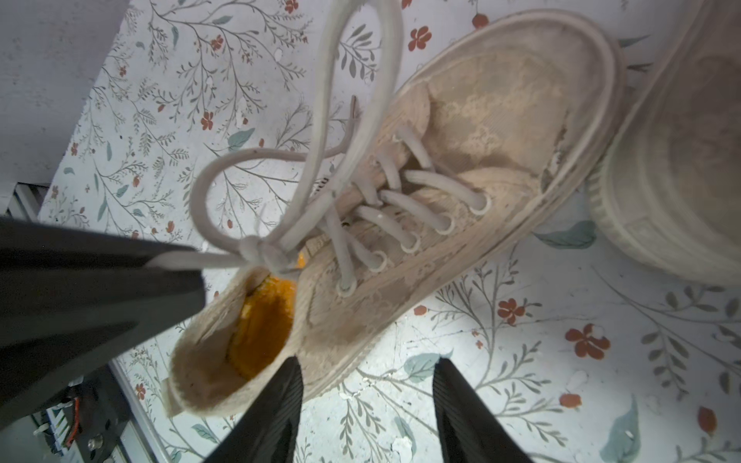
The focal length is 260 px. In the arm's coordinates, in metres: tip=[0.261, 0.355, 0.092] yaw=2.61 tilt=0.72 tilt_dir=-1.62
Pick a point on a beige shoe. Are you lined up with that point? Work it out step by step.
Beige shoe: pixel (461, 179)
Going straight down, the gripper lands at: (413, 332)
Gap right in the picture ≈ 0.035 m
Gap up in the picture ≈ 0.073 m
Picture right, in the arm's axes = (cos(yaw), sin(yaw)) = (cos(2.61), sin(2.61)) = (-0.862, 0.507)
Picture up, in the arm's axes = (-sin(yaw), cos(yaw)) = (-0.507, -0.862)
Move = gap right × picture right + gap up × picture up = 0.035 × (-0.862, 0.507) + 0.073 × (-0.507, -0.862) = (-0.067, -0.045) m
New position = tip + move = (0.261, 0.355) + (-0.067, -0.045) = (0.194, 0.310) m
Length of the move = √((-0.067)² + (-0.045)²) = 0.081 m
Lined up (within 0.02 m)? 0.081 ≥ 0.02, so no
